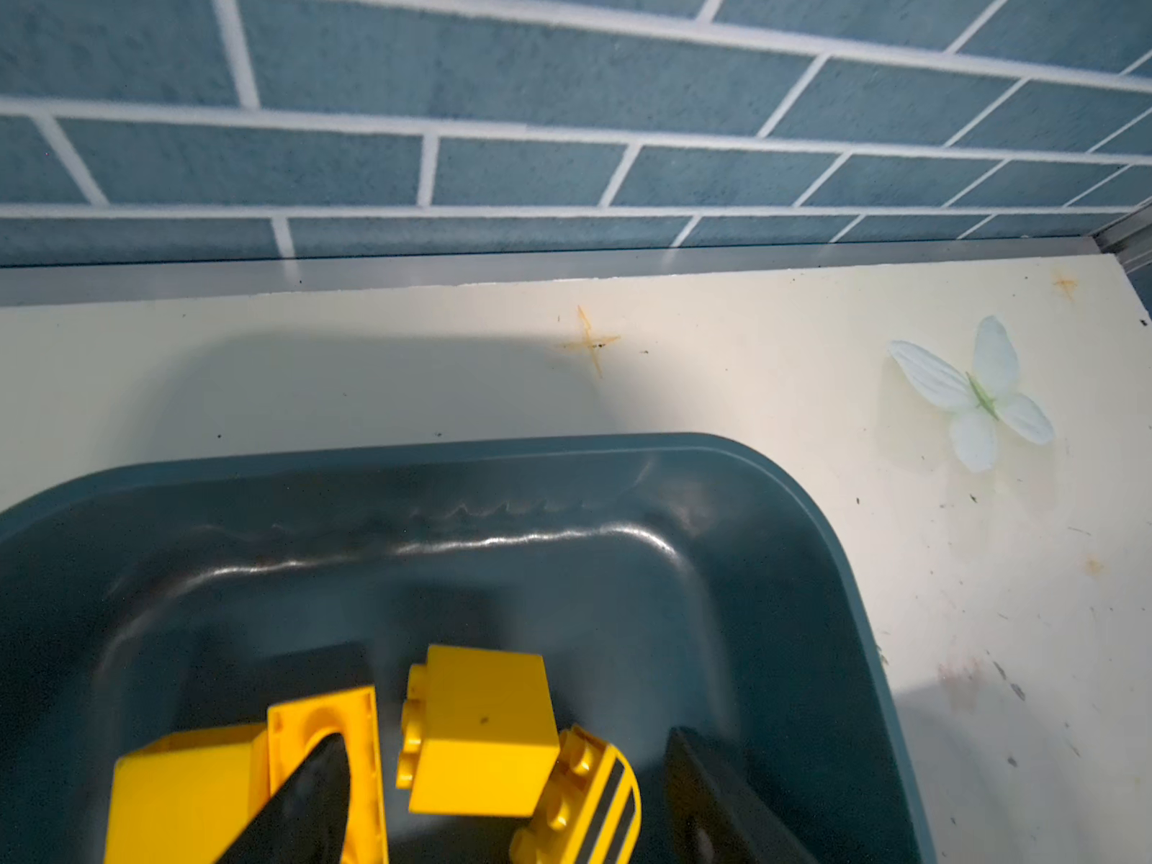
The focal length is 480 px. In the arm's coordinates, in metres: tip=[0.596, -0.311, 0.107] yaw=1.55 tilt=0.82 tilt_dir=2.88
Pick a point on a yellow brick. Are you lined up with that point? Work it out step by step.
Yellow brick: pixel (478, 757)
Going straight down, the gripper lands at: (461, 718)
Gap right in the picture ~ 0.005 m
Gap up in the picture ~ -0.009 m
Picture right, in the arm's axes = (cos(yaw), sin(yaw)) = (cos(1.55), sin(1.55)) = (0.021, 1.000)
Picture up, in the arm's axes = (-sin(yaw), cos(yaw)) = (-1.000, 0.021)
Move = gap right * picture right + gap up * picture up = 0.005 * (0.021, 1.000) + (-0.009) * (-1.000, 0.021) = (0.009, 0.005) m
Target = tip + move = (0.596, -0.311) + (0.009, 0.005) = (0.605, -0.306) m
Length of the move = sqrt(0.009**2 + 0.005**2) = 0.010 m
Lined up (within 0.02 m)? 0.010 < 0.02, so yes
